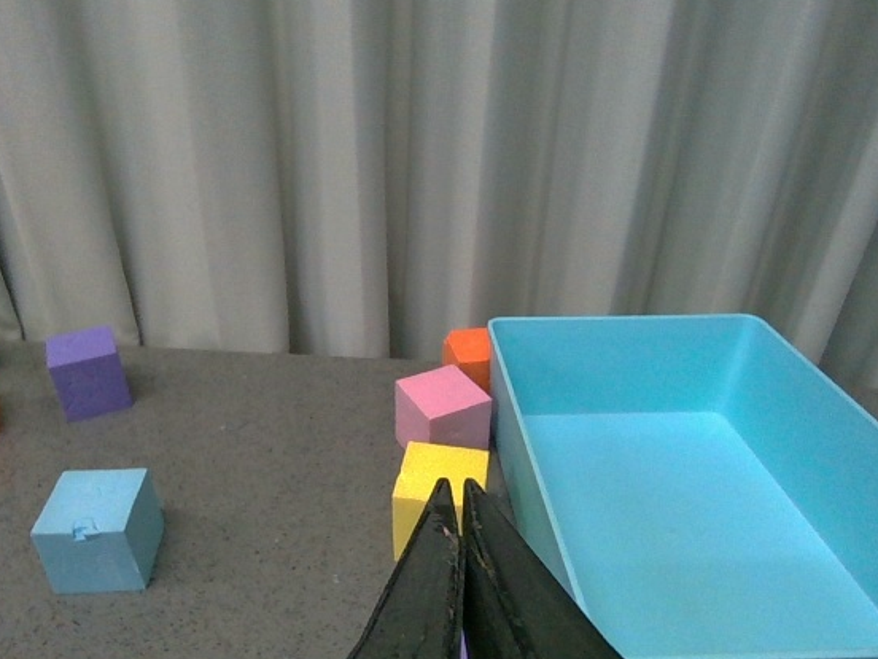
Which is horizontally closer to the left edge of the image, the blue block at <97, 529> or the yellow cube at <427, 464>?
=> The blue block
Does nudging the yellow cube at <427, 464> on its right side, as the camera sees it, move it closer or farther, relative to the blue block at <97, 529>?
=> Closer
